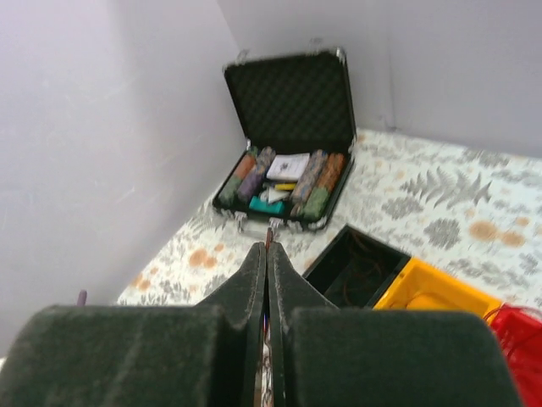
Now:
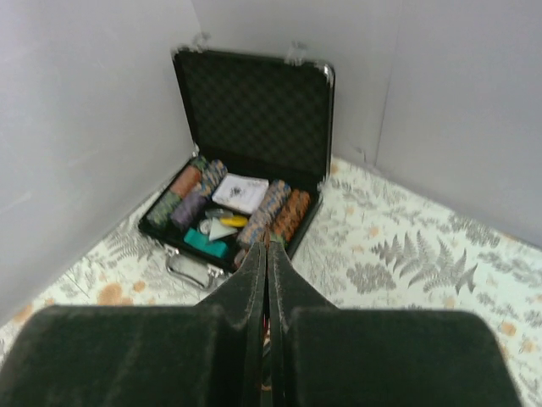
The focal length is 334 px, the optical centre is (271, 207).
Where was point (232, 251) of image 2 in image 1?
[288, 206]
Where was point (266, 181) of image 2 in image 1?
[307, 154]
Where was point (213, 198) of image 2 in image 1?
[267, 175]
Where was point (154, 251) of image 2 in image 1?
[227, 222]
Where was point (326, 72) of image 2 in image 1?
[338, 54]
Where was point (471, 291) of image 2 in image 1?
[487, 201]
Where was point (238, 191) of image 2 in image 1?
[286, 166]
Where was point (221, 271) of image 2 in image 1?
[281, 221]
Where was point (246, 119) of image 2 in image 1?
[284, 108]
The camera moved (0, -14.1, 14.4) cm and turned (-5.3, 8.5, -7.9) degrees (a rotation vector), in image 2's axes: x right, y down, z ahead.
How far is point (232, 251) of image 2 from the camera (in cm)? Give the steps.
Match in image 1: (288, 206)
Lens distortion: small
Without the rotation = (288, 206) rotated by (5.3, -8.5, 7.9) degrees = (241, 174)
Shift in y = 174 - 251 = -77 px
Pixels from centre = 174 - 207 = -33 px
Depth = (focal length × move down - pixels from centre × move ahead) / shift = (334 × (-14.1) - (-33) × 14.4) / (-77) = (-4709.4 - (-475.2)) / (-77) = -4234.2 / (-77) = 55.0 cm
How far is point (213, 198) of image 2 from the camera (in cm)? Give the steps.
Match in image 1: (267, 175)
Lens distortion: small
Without the rotation = (267, 175) rotated by (5.3, -8.5, 7.9) degrees = (223, 139)
Shift in y = 139 - 198 = -59 px
Pixels from centre = 139 - 207 = -68 px
Depth = (focal length × move down - pixels from centre × move ahead) / shift = (334 × (-14.1) - (-68) × 14.4) / (-59) = (-4709.4 - (-979.2)) / (-59) = -3730.2 / (-59) = 63.2 cm
